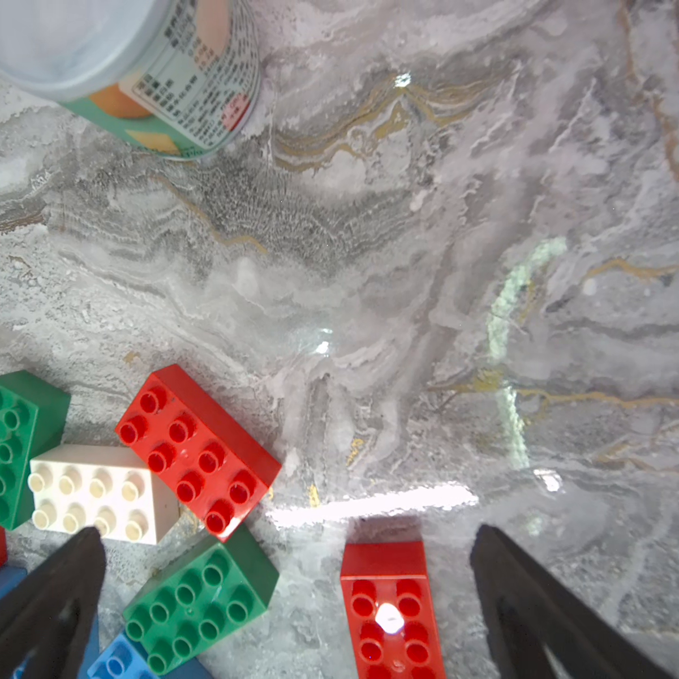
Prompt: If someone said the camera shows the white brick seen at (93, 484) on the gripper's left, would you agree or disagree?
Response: agree

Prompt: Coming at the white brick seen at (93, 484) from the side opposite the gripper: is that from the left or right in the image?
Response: left

